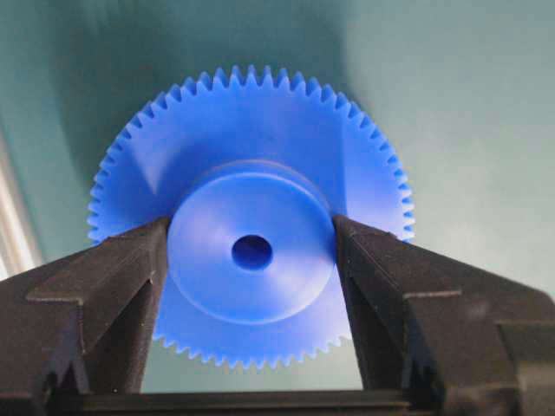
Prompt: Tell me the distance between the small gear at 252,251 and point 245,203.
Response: 0.017 m

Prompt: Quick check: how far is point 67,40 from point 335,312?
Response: 0.124 m

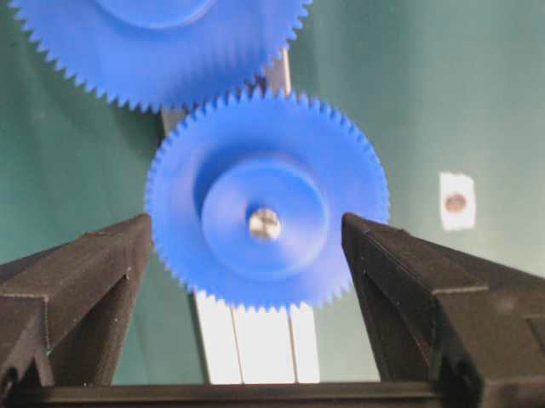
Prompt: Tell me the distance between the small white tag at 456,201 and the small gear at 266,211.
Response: 0.131 m

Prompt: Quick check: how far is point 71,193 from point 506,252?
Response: 0.245 m

